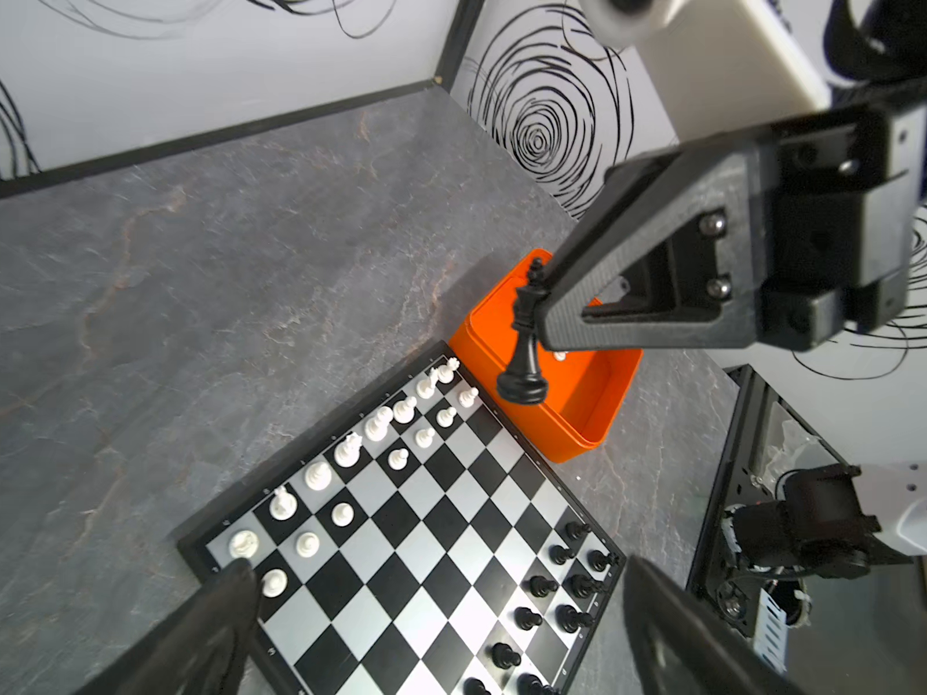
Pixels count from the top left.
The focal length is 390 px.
The board near (x=389, y=616) is the target. How far do I shift sideways and vertically to align in millimeters? Don't use digits.
Answer:
left by thirty-seven millimetres; down by two hundred seven millimetres
Should the end effector go left or right so it's aligned with the orange tray near (x=590, y=403)?
Answer:
right
What's the horizontal offset of the white pawn near (x=405, y=409) from the tool tip in this view in millimeters? Don't use digits.
Answer:
left by thirty millimetres
how much further does the gripper need to advance to be level with the board near (x=389, y=616)
(in millimeters) Don't use digits.
Answer:
one hundred seventeen millimetres
Teleop check — nudging the hand 700 millimetres forward, would it still be short of the orange tray near (x=590, y=403)?
Answer:
no
